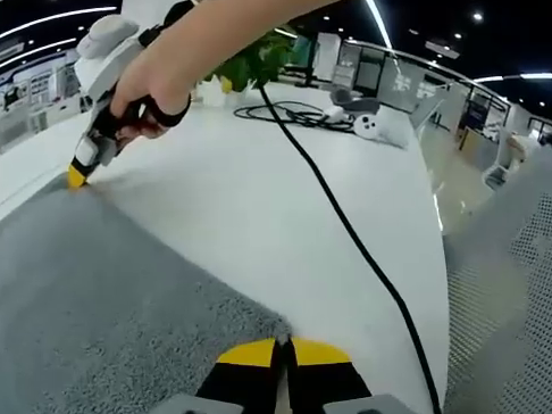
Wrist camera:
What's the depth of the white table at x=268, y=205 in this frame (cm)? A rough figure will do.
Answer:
24 cm or so.
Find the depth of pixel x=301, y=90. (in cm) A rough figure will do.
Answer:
It's roughly 126 cm from the lens.
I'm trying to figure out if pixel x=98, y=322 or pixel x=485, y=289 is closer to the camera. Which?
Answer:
Pixel x=98, y=322 sits closer.
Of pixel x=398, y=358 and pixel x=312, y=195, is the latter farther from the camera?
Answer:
yes
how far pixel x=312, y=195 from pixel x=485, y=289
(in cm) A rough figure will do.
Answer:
Looks like 20 cm.
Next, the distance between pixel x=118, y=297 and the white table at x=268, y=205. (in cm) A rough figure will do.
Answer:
Roughly 16 cm.
